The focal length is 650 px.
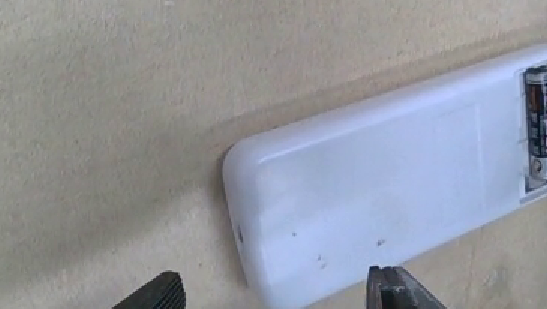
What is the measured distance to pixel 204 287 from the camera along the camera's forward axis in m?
0.196

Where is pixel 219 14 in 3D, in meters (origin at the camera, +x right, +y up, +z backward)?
(-0.014, 0.038, -0.179)

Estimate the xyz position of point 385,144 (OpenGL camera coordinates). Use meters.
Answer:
(0.034, 0.003, -0.191)

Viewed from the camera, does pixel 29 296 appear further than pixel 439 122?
No

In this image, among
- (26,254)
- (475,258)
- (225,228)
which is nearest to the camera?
(26,254)

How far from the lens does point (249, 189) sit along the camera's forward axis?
0.177 meters

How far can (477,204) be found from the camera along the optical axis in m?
0.213

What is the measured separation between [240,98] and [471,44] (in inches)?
3.39

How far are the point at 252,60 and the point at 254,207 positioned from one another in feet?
0.138

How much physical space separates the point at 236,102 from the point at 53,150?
0.051 m

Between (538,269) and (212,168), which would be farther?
(538,269)

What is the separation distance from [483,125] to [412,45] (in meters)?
0.035

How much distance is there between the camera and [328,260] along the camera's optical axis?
19.1cm

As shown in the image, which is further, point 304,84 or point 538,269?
point 538,269

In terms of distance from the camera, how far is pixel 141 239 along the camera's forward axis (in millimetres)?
184

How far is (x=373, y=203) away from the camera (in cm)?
19.3

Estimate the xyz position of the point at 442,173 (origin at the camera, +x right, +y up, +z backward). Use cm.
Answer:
(5.4, -0.6, -20.3)

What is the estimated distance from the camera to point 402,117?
192 mm

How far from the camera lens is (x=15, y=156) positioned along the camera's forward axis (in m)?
0.165

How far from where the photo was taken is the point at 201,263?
194 millimetres

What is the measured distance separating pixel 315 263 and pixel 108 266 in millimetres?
59

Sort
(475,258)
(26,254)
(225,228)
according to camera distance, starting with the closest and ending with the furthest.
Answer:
(26,254) → (225,228) → (475,258)

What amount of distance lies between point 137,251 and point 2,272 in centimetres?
3.5
